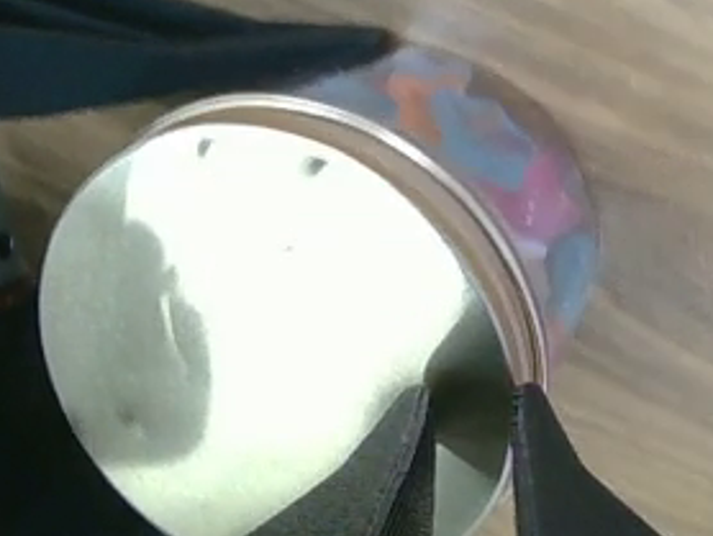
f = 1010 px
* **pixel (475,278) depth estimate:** 14.1 cm
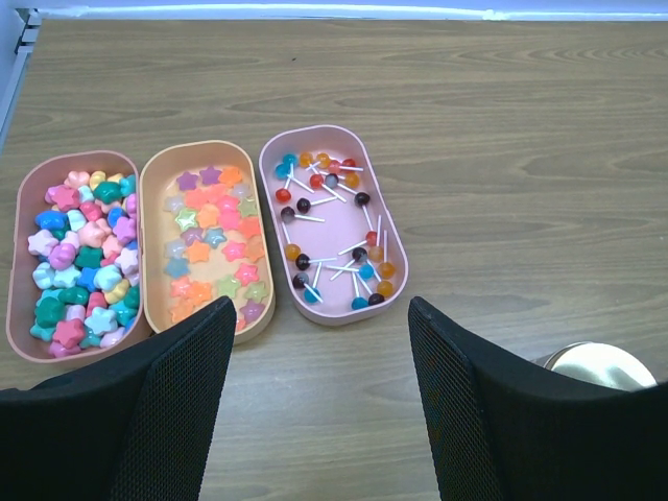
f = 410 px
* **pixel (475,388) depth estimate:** 7.9 cm
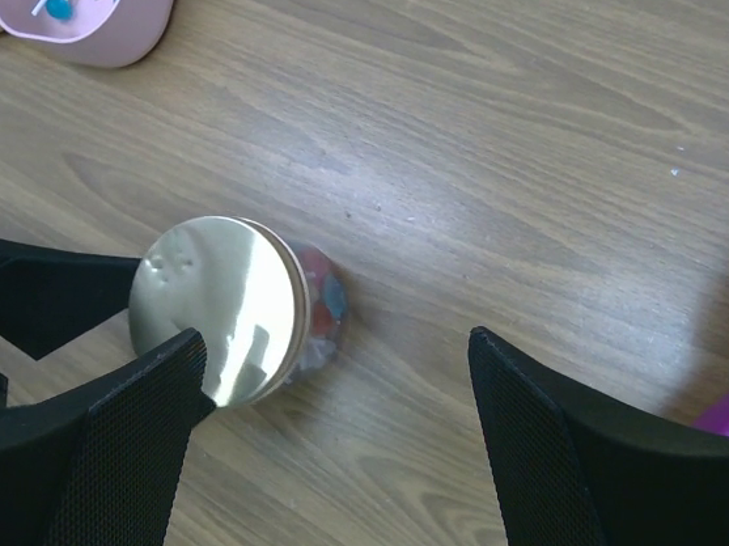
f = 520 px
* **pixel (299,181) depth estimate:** 28.1 cm
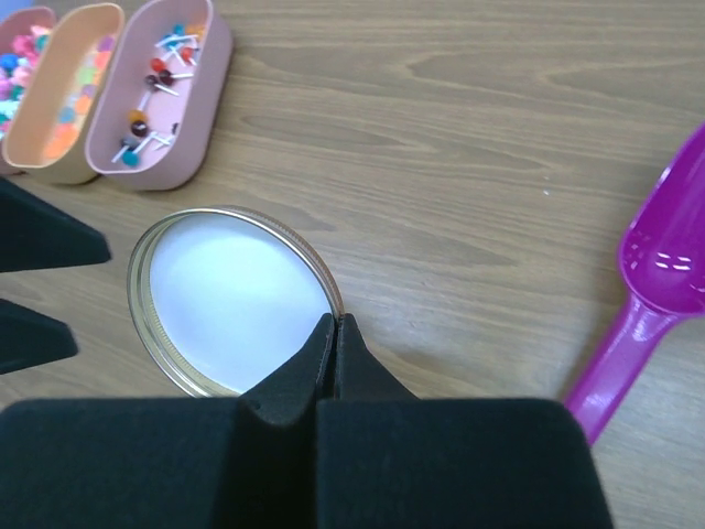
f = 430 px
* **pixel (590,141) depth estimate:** 29.4 cm
